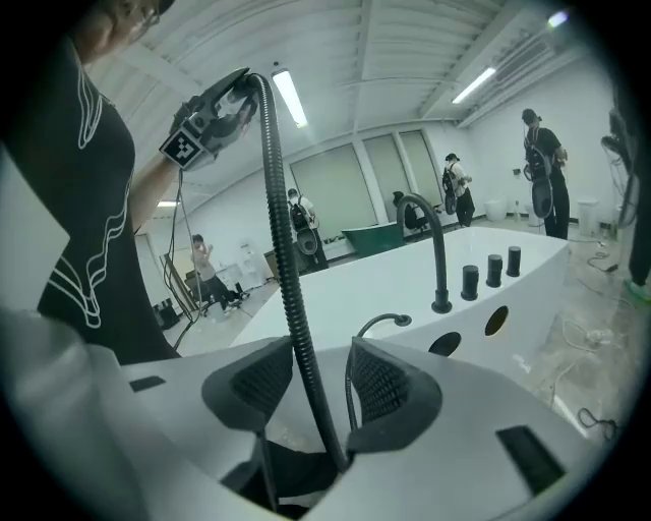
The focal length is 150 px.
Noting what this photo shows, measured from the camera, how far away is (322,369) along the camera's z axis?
356 millimetres

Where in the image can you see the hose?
(289,285)

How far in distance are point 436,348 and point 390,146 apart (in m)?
4.110

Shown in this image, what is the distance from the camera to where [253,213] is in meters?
3.464

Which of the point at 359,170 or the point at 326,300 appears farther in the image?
the point at 359,170

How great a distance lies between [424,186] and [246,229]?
449.6cm

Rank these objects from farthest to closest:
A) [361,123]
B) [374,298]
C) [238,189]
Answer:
[238,189] → [361,123] → [374,298]

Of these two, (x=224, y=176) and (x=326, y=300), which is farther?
(x=224, y=176)

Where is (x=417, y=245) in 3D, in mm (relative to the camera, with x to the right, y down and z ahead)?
(610, -111, 899)

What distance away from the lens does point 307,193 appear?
3371mm

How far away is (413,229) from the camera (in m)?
3.136

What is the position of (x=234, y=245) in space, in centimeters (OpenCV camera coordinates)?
(-233.8, -45.3, 370.4)

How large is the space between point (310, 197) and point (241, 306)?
2.768 meters

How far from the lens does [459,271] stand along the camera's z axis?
465mm

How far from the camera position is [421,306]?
38.2cm

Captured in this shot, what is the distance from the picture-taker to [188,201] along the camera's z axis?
125.17 inches

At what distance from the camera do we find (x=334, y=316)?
49.4 cm

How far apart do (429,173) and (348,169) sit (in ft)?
6.637
